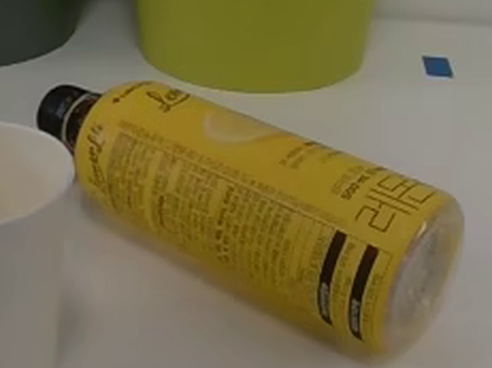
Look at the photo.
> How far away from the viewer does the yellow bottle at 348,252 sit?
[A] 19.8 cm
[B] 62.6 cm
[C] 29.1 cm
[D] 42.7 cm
[C] 29.1 cm
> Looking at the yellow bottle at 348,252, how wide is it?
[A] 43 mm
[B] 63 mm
[B] 63 mm
